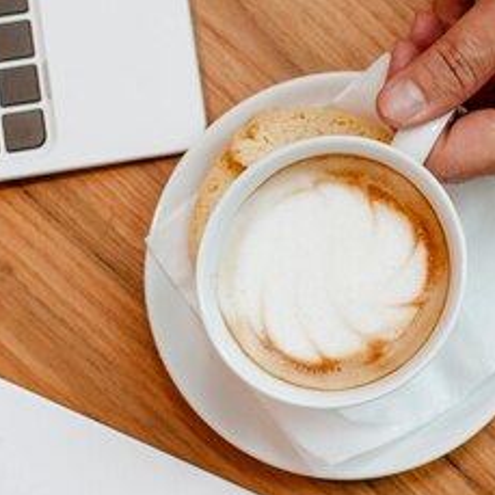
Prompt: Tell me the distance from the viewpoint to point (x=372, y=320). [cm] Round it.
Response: roughly 86 cm

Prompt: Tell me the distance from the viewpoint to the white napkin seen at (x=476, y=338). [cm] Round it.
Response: roughly 89 cm

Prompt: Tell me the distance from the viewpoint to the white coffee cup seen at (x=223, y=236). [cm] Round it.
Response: roughly 86 cm

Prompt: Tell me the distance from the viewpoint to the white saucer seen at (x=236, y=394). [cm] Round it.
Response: roughly 90 cm

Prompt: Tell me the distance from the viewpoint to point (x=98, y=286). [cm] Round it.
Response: roughly 91 cm

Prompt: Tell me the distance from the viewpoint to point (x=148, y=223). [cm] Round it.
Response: roughly 91 cm

